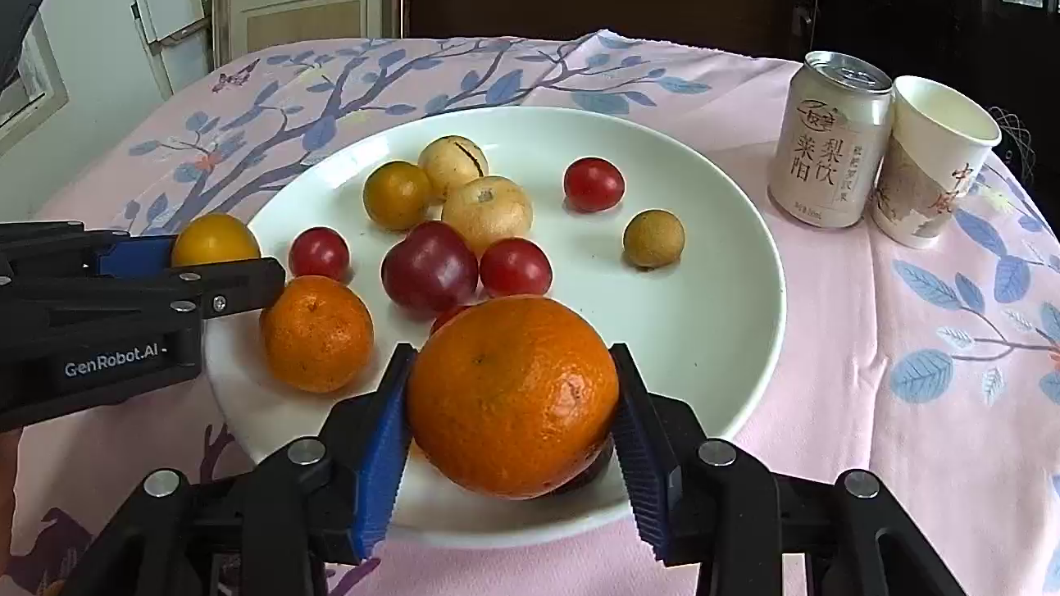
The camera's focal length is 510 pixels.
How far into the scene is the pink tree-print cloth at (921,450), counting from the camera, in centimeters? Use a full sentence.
Measured from the camera, the pink tree-print cloth at (921,450) is 14.1 cm away.

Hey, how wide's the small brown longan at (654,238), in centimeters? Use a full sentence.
The real width of the small brown longan at (654,238) is roughly 3.0 cm.

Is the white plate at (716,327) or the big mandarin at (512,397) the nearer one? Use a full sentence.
Comparing the white plate at (716,327) and the big mandarin at (512,397), the smaller distance from the camera belongs to the big mandarin.

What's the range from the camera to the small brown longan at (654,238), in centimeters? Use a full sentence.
From the lens, the small brown longan at (654,238) is about 22.3 cm away.

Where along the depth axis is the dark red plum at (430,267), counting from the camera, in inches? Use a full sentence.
The camera sees the dark red plum at (430,267) at a depth of 7.8 in.

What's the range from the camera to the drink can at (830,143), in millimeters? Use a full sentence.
Relative to the camera, the drink can at (830,143) sits at a depth of 221 mm.

